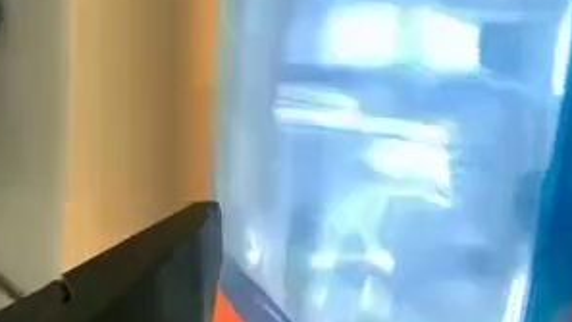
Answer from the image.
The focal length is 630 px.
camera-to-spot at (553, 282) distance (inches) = 4.4
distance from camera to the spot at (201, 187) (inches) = 10.7
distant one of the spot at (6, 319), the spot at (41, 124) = spot at (41, 124)
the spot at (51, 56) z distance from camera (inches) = 85.0
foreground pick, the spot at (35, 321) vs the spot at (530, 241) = spot at (35, 321)
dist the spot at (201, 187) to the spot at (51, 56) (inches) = 81.2
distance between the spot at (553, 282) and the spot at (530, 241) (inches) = 0.3
